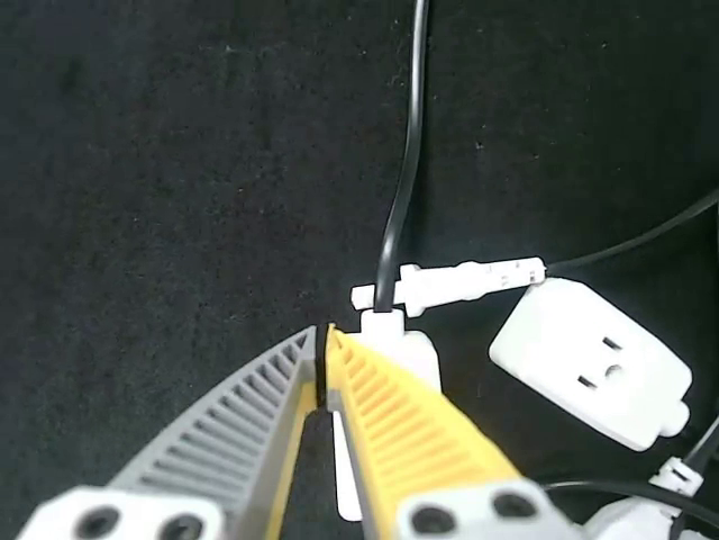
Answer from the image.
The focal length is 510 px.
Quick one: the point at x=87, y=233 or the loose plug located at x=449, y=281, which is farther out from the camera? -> The point at x=87, y=233
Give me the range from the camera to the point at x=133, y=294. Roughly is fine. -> 16 cm
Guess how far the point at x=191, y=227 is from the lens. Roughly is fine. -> 16 cm
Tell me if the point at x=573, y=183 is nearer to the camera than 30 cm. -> Yes
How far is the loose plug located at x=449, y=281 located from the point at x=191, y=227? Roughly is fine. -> 8 cm
